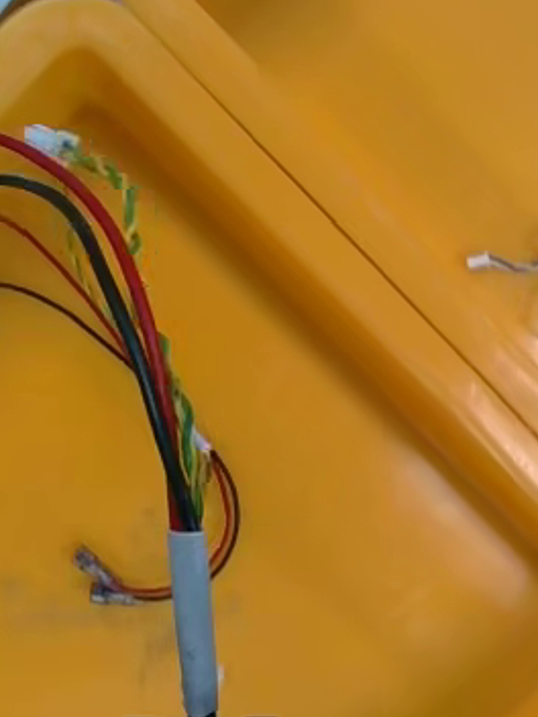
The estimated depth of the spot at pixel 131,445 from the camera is 30.6 centimeters.
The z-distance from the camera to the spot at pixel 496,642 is 34.5 centimeters.
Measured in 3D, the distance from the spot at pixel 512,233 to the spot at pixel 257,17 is 12.6 centimeters.
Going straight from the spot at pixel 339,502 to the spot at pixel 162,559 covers 7.4 centimeters.
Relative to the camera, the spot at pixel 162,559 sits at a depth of 31.5 centimeters.
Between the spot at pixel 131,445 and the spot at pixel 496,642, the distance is 17.5 centimeters.
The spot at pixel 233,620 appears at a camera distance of 32.4 centimeters.
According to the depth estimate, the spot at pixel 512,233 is 31.8 centimeters from the camera.
